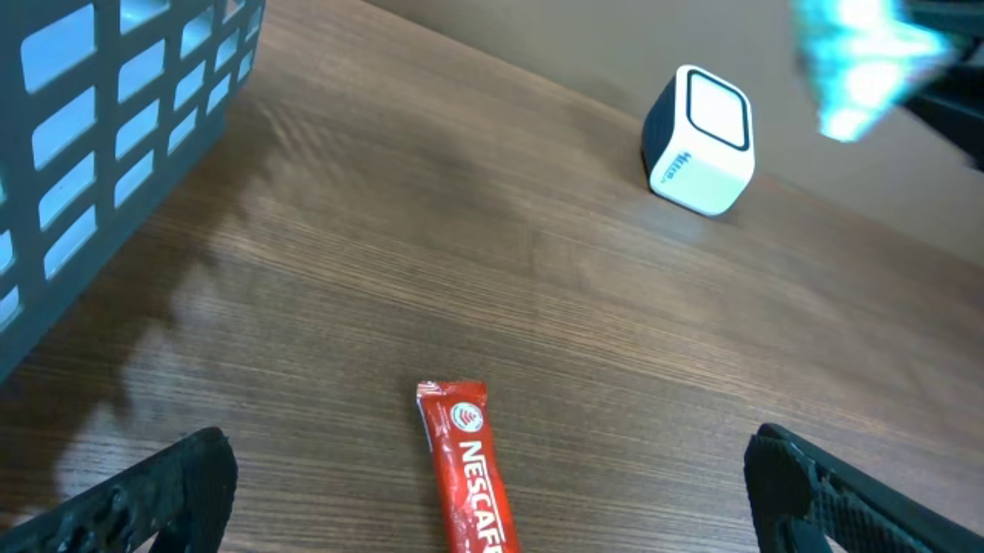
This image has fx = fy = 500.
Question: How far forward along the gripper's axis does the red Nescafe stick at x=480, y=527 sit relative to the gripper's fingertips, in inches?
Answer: Approximately 2.2 inches.

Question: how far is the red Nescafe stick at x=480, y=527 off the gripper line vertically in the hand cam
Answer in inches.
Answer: Go 3.8 inches down.

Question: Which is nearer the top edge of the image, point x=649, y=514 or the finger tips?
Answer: The finger tips are nearer the top of the image than point x=649, y=514.

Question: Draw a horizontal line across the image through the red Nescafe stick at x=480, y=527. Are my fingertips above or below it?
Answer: The fingertips appear above the red Nescafe stick at x=480, y=527 in the image.

